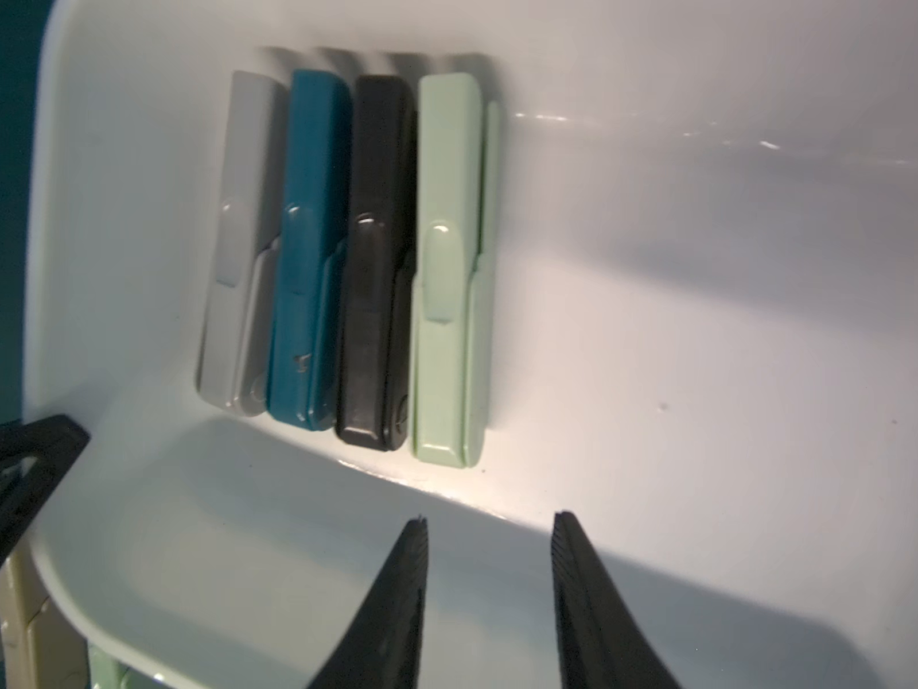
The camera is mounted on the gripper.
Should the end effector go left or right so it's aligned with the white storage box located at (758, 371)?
right
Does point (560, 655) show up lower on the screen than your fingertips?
yes
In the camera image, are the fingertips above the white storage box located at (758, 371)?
no
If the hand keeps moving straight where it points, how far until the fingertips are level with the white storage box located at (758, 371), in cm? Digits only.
6.9
